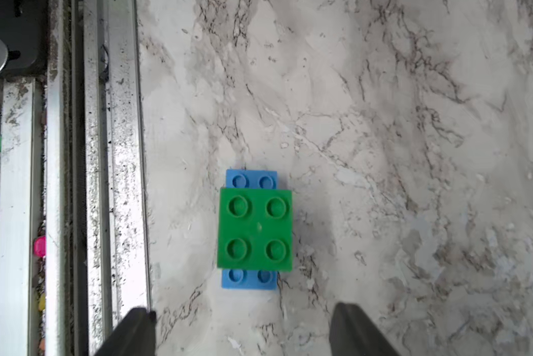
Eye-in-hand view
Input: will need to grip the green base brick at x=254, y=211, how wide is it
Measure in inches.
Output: Roughly 1.2in.
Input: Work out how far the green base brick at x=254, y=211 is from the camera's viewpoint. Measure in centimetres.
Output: Maybe 14.7cm.
